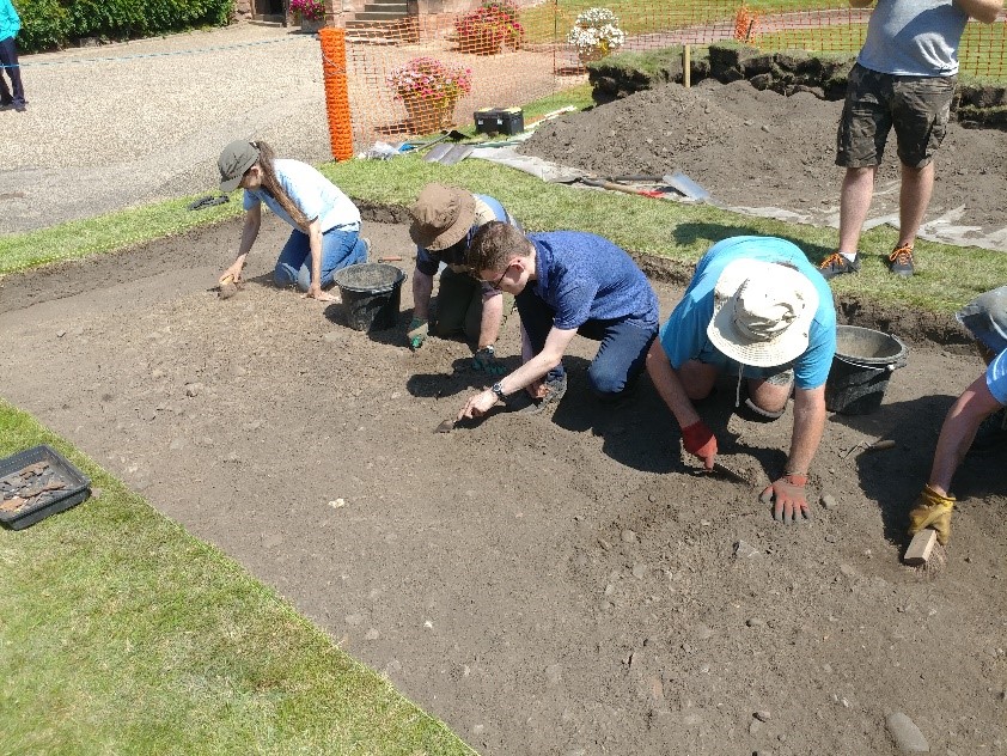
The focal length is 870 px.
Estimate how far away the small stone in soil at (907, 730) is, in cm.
301.0
